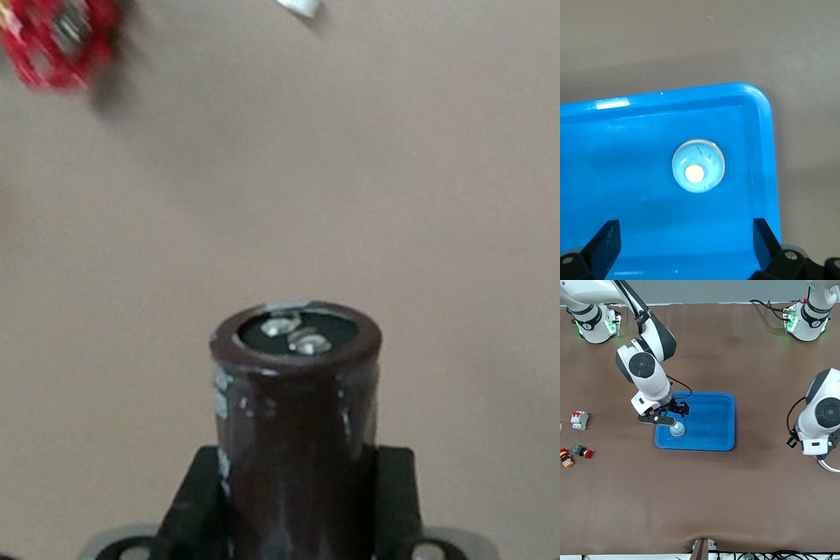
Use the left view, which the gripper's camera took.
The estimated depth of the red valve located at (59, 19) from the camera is 281 millimetres.
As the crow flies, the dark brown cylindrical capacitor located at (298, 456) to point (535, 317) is 183 millimetres.
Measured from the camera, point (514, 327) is 295 millimetres away.
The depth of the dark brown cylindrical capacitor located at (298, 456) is 135 millimetres.
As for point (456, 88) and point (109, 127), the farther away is point (109, 127).
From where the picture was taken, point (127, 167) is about 326 millimetres away.
